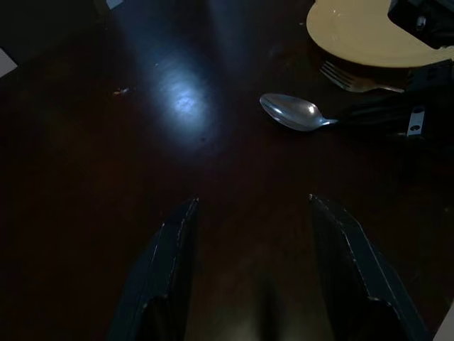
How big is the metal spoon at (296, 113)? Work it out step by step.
Physical size ≈ 6.6 cm
Edges: (260, 101), (328, 124)
Size in pixels = √((328 − 260)² + (124 − 101)²) = 72 px
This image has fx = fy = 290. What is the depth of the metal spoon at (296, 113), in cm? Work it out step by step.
Distance from the camera = focal length × physical size / size in pixels = 290 × 6.6 / 72 = 26.6 cm
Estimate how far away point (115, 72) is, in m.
0.423
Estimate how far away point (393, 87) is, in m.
0.272
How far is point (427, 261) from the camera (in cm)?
17.9
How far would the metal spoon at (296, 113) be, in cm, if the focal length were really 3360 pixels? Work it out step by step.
Distance from the camera = focal length × physical size / size in pixels = 3360 × 6.6 / 72 = 308.0 cm
